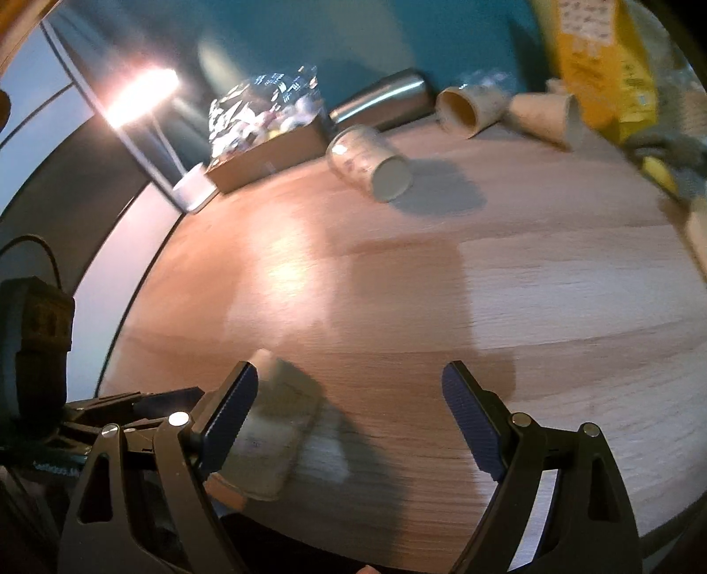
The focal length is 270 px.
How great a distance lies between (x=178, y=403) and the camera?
15.6 cm

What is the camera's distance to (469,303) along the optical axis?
0.18 metres

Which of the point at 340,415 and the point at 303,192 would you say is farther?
the point at 303,192

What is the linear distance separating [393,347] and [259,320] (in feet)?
0.46

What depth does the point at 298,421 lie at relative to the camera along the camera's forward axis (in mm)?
159

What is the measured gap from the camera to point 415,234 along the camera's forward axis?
23.8 cm

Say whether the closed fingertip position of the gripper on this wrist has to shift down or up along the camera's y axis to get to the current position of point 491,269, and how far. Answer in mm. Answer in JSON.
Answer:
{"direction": "up", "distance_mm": 51}

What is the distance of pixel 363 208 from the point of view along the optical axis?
0.29 m

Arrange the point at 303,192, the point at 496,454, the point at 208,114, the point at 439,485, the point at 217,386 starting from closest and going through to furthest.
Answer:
the point at 496,454 < the point at 439,485 < the point at 217,386 < the point at 303,192 < the point at 208,114

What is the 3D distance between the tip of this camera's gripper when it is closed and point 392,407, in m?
0.06

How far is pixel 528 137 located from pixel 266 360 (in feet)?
1.23

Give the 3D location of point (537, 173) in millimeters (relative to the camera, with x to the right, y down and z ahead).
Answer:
(193, -120, 216)

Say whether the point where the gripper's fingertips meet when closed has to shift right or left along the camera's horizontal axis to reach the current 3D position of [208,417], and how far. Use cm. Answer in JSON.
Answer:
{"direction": "left", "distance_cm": 4.7}

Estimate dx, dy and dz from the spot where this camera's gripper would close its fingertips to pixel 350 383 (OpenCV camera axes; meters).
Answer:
(-0.002, 0.031, 0.057)

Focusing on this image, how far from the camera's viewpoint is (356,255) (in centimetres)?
25.2

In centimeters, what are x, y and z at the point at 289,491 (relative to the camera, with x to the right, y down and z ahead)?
(-4.5, 14.7, 15.3)

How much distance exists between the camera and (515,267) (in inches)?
7.07

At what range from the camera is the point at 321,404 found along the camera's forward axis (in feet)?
0.60

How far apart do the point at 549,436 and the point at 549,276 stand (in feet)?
0.47

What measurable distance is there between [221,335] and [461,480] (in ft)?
0.85

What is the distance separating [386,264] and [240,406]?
0.561 feet

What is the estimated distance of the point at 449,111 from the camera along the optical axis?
302 millimetres

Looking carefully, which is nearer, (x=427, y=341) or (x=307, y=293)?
(x=427, y=341)

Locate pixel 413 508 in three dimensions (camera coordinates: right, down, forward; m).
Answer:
(0.037, 0.132, 0.120)

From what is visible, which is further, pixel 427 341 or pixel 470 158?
pixel 470 158

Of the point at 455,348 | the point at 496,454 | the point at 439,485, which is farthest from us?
the point at 455,348

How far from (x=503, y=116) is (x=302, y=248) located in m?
0.33
